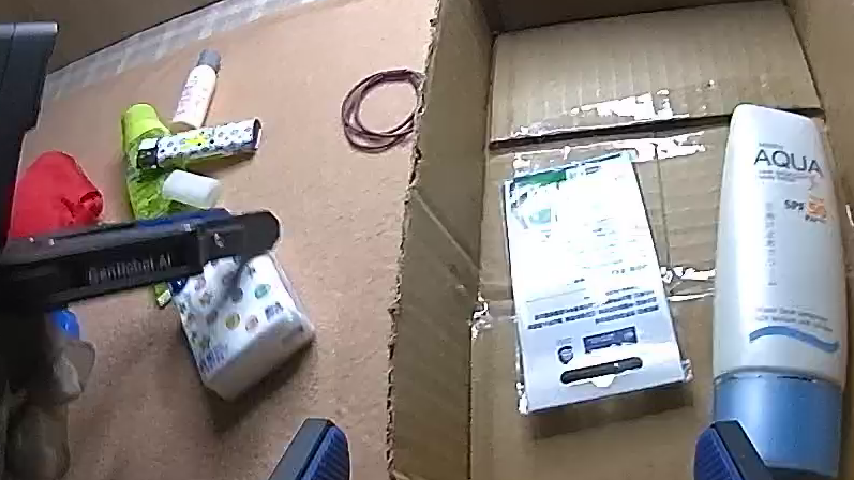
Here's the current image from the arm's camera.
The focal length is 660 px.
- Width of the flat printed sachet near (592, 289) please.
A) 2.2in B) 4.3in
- A
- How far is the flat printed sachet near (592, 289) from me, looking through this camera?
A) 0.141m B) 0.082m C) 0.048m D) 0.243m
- D
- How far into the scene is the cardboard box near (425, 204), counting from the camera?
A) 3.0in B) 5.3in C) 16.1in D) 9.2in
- D
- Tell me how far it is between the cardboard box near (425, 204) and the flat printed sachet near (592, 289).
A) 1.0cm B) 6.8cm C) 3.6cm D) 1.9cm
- B
